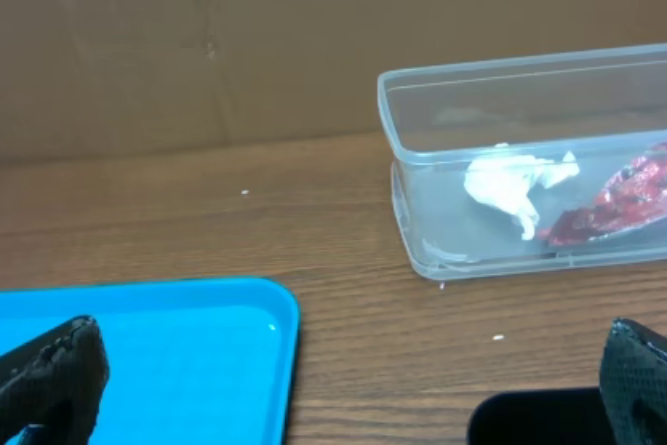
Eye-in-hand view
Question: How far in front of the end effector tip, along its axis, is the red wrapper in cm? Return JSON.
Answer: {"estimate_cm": 25.6}

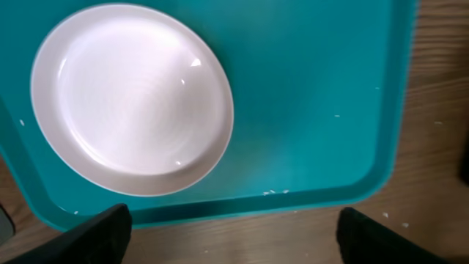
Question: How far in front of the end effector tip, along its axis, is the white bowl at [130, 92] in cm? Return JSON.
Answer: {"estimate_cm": 15.8}

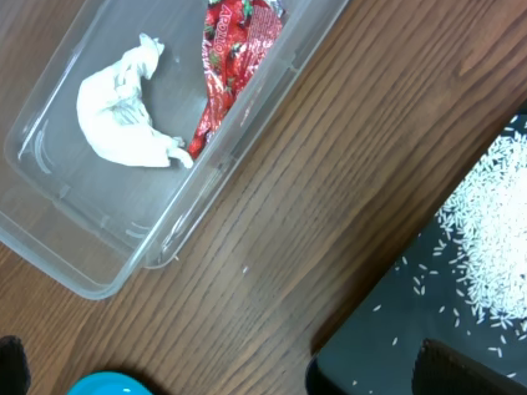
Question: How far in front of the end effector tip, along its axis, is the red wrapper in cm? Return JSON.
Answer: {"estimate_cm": 25.0}

